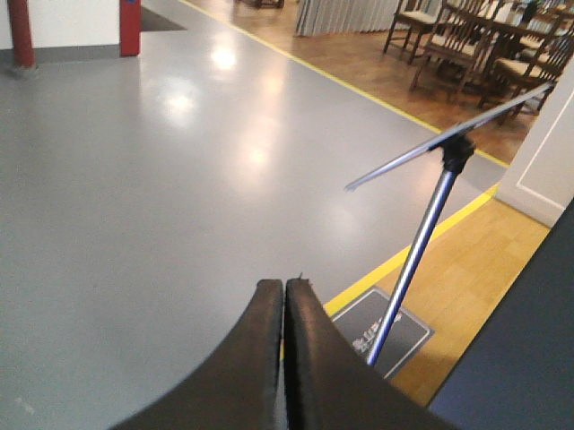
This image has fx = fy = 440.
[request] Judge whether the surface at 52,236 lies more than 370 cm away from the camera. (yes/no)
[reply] No.
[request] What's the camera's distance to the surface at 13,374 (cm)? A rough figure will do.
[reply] Maybe 128 cm.
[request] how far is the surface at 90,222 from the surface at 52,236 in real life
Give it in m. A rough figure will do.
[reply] Close to 0.16 m.
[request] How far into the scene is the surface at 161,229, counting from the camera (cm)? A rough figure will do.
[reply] Estimated at 192 cm.
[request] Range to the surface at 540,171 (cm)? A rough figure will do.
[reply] It's about 257 cm away.
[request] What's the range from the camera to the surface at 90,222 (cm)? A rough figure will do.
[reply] The camera is 188 cm from the surface at 90,222.
